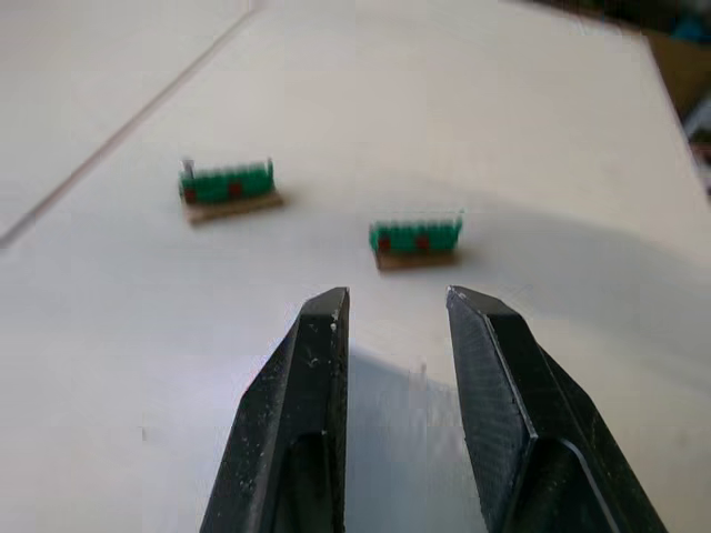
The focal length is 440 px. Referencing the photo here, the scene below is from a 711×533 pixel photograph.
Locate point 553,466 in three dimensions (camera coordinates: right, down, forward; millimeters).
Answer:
(27, 28, 59)

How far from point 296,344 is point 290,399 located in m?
0.011

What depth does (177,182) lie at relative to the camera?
0.229 meters

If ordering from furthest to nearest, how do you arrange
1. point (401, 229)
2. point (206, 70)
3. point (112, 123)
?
point (206, 70), point (112, 123), point (401, 229)

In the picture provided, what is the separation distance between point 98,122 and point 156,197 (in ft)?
0.237

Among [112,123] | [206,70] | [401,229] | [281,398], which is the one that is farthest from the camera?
[206,70]

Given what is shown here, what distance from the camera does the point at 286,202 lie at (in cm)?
22.9

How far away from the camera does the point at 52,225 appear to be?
0.201 meters

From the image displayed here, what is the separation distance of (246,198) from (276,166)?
3.3 cm

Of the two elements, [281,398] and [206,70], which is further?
[206,70]

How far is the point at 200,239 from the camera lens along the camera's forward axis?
0.210 meters

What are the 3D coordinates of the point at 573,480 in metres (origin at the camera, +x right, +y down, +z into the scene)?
(0.029, 0.028, 0.057)

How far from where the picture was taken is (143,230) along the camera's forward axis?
0.208m

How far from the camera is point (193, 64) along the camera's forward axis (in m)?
0.304

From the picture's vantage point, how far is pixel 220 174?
213mm

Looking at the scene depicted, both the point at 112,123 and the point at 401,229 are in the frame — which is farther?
the point at 112,123

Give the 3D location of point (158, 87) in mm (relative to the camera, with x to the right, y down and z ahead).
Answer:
(-128, -115, 280)

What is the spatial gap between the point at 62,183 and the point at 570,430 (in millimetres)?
246

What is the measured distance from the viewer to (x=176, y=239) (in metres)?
0.207

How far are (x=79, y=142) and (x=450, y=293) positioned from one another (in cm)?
23.2

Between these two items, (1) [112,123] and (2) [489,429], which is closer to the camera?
(2) [489,429]

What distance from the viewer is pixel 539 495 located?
6.2 cm

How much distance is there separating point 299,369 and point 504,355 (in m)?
0.032
